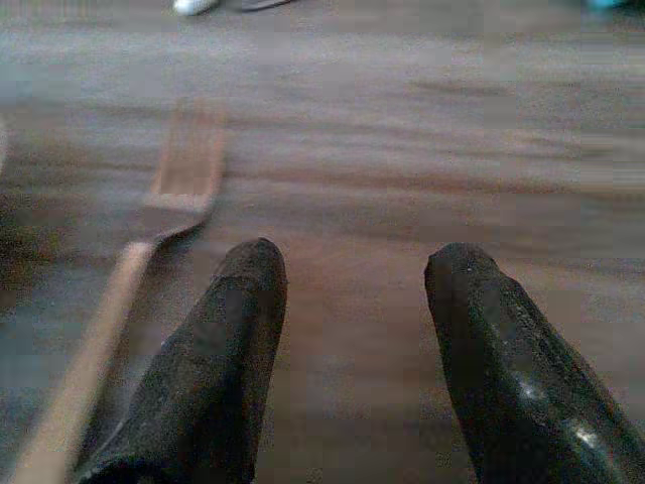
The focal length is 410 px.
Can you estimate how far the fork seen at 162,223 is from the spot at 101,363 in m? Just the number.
0.049
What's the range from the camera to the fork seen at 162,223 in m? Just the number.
0.133
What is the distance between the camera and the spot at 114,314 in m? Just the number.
0.110
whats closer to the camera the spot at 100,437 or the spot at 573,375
spot at 573,375
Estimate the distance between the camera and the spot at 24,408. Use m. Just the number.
0.093
